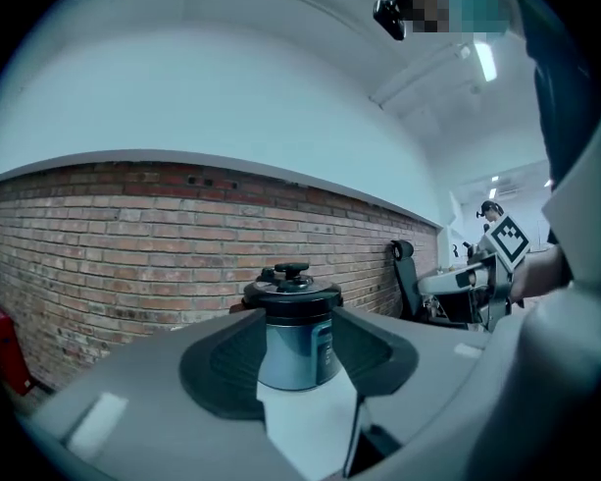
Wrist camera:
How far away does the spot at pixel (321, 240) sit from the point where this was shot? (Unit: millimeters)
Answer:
~826 millimeters
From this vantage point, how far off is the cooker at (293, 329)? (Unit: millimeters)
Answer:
~238 millimeters
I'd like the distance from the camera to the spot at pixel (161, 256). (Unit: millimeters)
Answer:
~455 millimeters
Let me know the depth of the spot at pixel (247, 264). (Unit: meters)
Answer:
~0.624 meters
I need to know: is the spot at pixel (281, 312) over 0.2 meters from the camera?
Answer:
Yes
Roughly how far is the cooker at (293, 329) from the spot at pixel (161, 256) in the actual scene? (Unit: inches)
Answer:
~23.1 inches
